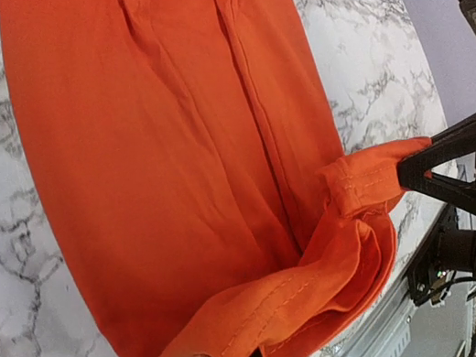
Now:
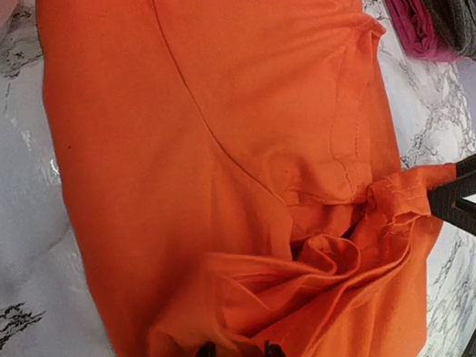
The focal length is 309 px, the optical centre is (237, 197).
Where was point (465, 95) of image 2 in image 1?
out of view
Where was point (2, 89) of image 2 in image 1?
out of view
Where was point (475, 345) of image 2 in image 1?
[449, 220]
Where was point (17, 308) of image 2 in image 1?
out of view
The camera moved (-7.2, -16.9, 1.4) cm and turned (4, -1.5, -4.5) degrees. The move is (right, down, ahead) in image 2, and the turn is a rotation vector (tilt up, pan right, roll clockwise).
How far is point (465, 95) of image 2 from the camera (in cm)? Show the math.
In image 1: out of view, so can't triangulate
Depth ~ 37.6 cm
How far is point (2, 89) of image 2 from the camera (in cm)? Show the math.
In image 1: out of view, so can't triangulate
Depth ~ 9.7 cm
